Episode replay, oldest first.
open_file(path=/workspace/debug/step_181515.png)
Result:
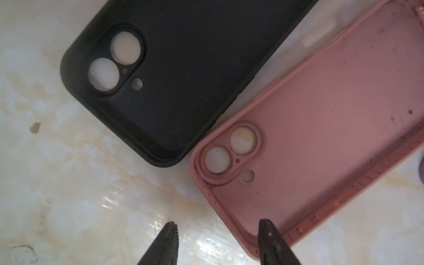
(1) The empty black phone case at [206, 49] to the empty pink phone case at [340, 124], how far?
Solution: 87 millimetres
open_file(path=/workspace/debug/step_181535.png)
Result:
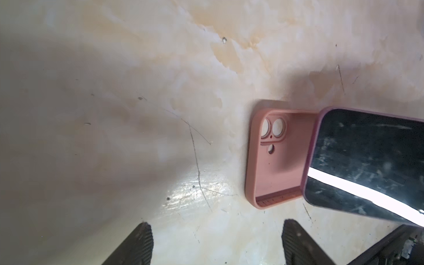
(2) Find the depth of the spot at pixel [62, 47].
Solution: 87 millimetres
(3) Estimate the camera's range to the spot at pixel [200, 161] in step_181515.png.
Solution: 109 millimetres
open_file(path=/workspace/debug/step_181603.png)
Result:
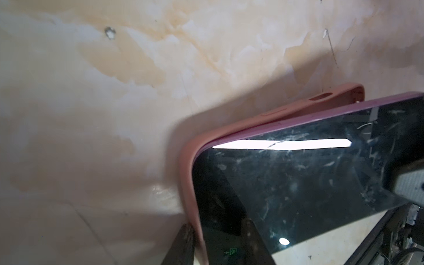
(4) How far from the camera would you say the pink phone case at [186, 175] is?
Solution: 85 millimetres
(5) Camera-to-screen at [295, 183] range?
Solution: 100 millimetres
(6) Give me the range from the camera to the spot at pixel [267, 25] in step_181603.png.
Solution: 107 millimetres
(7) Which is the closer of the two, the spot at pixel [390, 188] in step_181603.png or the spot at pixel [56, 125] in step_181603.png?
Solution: The spot at pixel [56, 125] in step_181603.png
